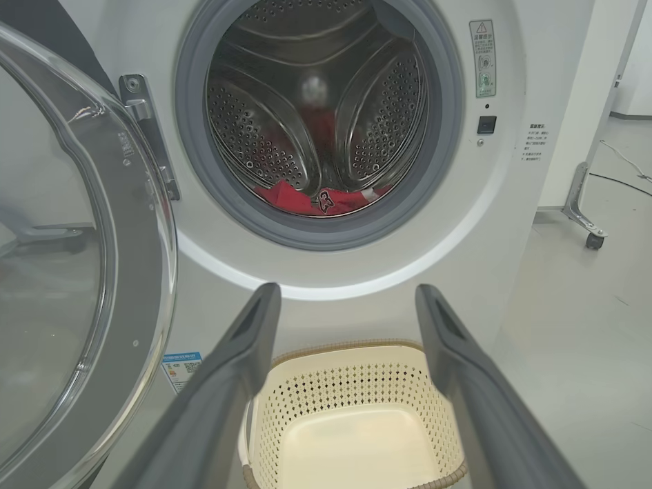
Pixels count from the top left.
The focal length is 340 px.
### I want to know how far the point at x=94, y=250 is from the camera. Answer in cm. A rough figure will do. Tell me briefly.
Close to 28 cm.

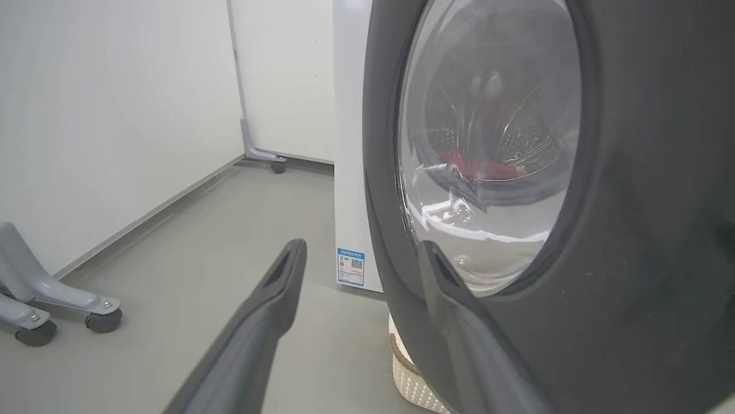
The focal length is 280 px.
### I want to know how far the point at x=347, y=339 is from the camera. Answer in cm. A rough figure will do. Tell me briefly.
Close to 57 cm.

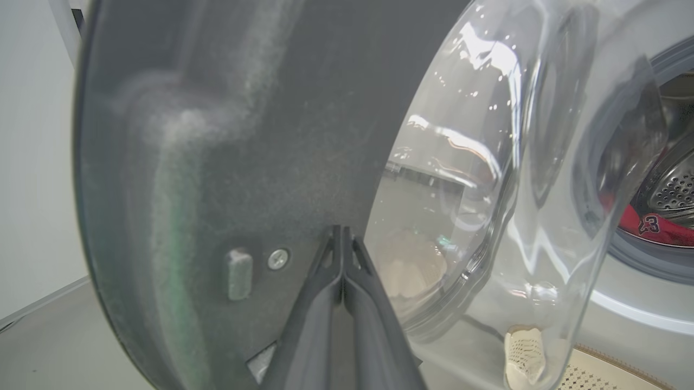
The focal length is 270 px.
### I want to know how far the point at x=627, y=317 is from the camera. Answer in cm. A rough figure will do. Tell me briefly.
Close to 37 cm.

